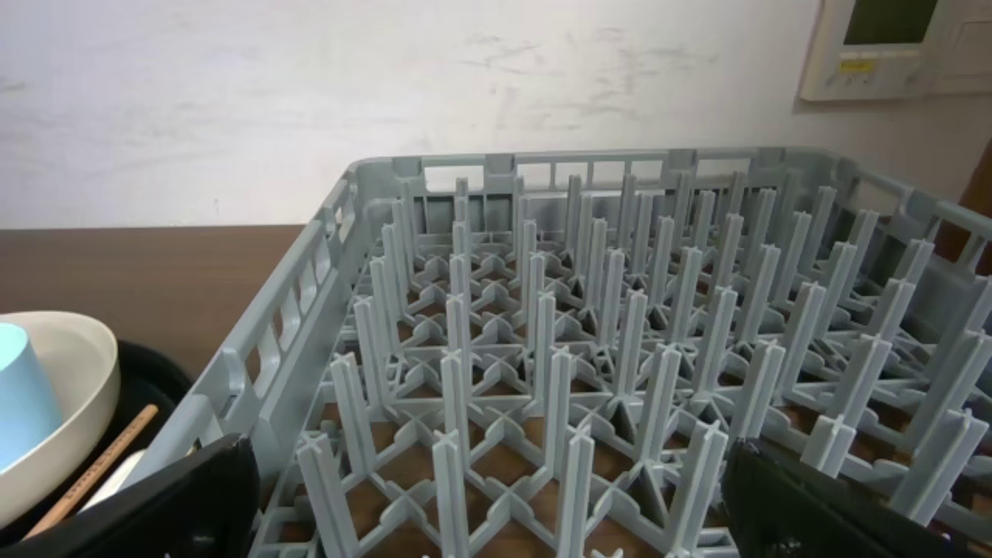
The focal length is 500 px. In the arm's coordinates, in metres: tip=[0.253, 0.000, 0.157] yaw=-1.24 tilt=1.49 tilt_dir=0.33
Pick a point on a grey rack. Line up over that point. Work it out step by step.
Grey rack: at (620, 357)
Where the gripper would land: below the picture
Offset right in the picture ≈ 0.077 m
Offset up in the picture ≈ 0.186 m
Picture right, in the arm's axes = (cos(yaw), sin(yaw)) = (cos(-1.24), sin(-1.24)) = (0.325, -0.946)
Picture up, in the arm's axes = (-sin(yaw), cos(yaw)) = (0.946, 0.325)
Move = offset right × picture right + offset up × picture up = 0.077 × (0.325, -0.946) + 0.186 × (0.946, 0.325) = (0.201, -0.012) m
Goal = tip + move = (0.253, 0.000) + (0.201, -0.012) = (0.454, -0.012) m
Distance to move = √(0.201² + (-0.012)²) = 0.201 m
Lined up to begin with (within 0.02 m)? 0.201 ≥ 0.02, so no
